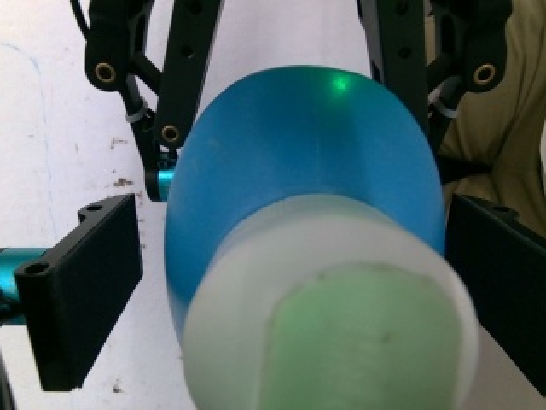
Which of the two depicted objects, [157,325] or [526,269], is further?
[157,325]

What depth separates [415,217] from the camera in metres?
0.068

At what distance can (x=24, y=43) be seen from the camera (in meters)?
0.287

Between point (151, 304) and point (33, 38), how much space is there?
9.33 inches

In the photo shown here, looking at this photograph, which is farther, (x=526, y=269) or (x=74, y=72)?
(x=74, y=72)

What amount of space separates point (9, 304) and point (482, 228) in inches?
4.00

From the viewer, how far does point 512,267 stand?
3.02 inches

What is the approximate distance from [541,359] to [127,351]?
315mm

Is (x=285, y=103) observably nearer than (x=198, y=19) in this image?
Yes

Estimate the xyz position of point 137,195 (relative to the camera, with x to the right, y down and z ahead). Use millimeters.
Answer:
(-112, -8, 302)

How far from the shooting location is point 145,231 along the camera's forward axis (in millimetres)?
305

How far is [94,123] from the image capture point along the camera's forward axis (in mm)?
295

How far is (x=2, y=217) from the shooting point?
0.987 ft

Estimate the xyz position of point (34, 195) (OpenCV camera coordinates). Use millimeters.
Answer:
(-199, -8, 300)

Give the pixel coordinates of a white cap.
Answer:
(331, 289)

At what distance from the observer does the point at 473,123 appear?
17.02 inches

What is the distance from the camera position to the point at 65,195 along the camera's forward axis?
0.300 metres
